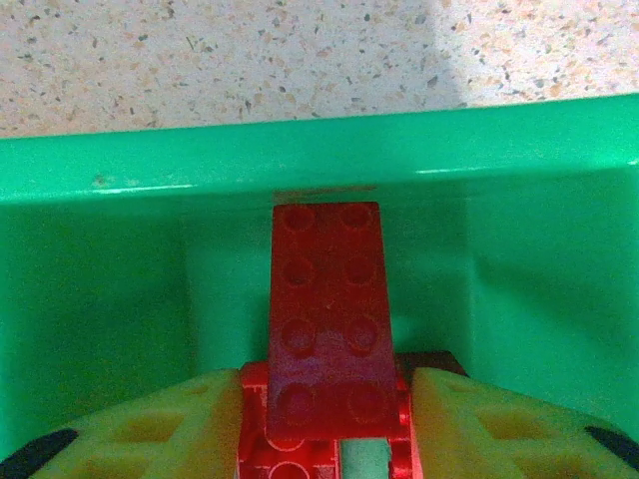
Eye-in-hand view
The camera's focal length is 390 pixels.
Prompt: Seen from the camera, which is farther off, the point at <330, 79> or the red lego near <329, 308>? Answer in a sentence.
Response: Of the point at <330, 79> and the red lego near <329, 308>, the more distant from the viewpoint is the point at <330, 79>.

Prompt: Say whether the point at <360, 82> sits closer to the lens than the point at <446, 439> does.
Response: No

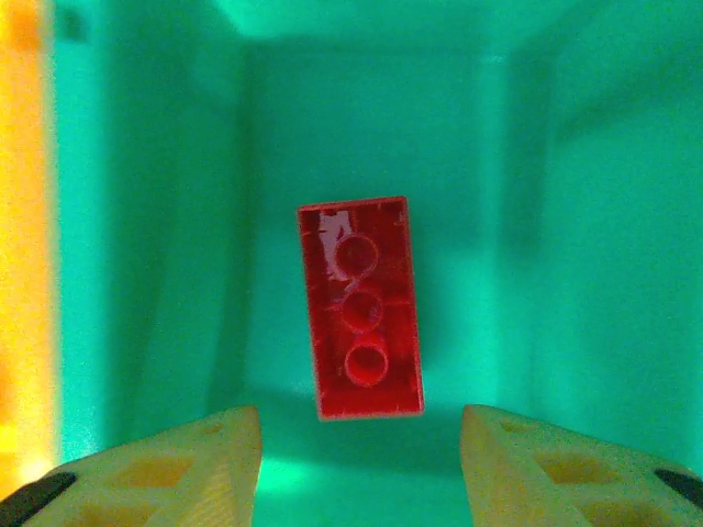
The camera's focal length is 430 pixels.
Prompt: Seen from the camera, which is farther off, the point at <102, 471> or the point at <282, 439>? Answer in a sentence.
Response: Of the point at <102, 471> and the point at <282, 439>, the more distant from the viewpoint is the point at <282, 439>.

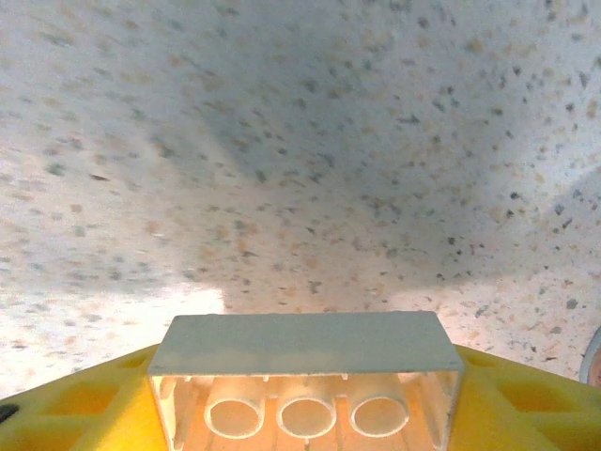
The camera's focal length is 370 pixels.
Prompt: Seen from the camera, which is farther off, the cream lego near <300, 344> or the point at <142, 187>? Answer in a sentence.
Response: Of the cream lego near <300, 344> and the point at <142, 187>, the more distant from the viewpoint is the point at <142, 187>.

